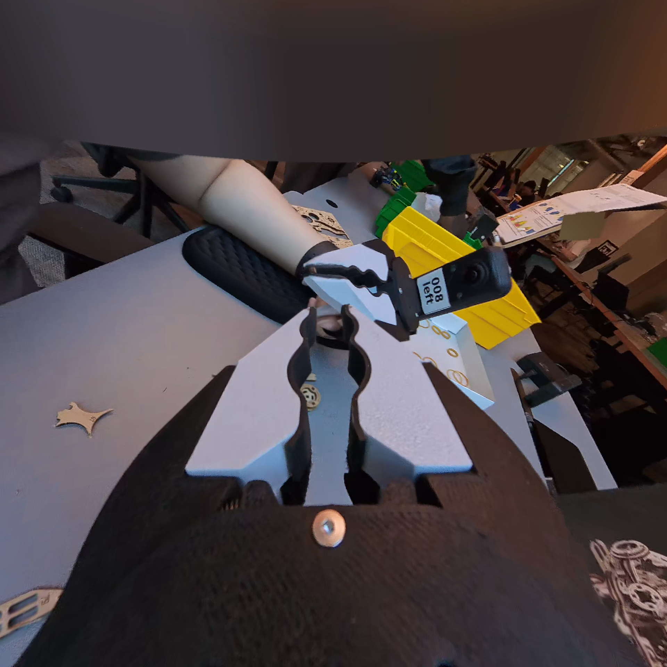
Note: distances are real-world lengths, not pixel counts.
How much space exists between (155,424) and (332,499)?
0.490 ft

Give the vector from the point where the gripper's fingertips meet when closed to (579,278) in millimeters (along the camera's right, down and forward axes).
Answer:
(2046, -443, 2168)

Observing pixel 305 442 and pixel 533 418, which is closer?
pixel 305 442

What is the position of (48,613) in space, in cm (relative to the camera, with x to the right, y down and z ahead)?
(-13.6, 13.3, 13.3)

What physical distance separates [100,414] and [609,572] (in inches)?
16.33

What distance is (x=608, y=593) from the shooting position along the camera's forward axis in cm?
22.4

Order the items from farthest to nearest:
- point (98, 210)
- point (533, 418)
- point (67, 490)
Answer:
point (98, 210) → point (533, 418) → point (67, 490)

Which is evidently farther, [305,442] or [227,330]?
[227,330]

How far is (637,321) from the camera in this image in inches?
76.92

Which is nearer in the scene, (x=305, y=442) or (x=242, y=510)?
(x=242, y=510)

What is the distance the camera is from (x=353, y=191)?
88.6 centimetres

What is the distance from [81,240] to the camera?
1.325 feet

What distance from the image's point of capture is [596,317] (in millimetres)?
1954

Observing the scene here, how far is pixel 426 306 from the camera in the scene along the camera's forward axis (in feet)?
0.926

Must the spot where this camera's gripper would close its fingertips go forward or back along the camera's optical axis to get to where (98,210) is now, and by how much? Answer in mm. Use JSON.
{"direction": "forward", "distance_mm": 1133}

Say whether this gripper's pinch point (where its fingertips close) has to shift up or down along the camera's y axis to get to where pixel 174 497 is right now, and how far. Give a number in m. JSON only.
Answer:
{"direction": "down", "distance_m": 0.048}

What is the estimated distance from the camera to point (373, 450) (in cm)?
6.9

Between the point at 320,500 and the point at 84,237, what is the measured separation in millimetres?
486

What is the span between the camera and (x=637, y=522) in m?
0.241

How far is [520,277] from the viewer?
3.828 meters

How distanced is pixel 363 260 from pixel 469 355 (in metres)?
0.348

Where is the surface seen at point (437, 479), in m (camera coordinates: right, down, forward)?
(0.023, 0.032, 0.062)

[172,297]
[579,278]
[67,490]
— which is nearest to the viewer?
[67,490]

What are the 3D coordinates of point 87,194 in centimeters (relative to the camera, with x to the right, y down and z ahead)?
(-116.8, -65.9, 132.9)

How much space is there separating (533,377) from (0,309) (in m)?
0.749

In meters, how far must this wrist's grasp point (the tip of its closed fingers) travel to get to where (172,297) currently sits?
0.212

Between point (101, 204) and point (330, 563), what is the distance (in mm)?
1812
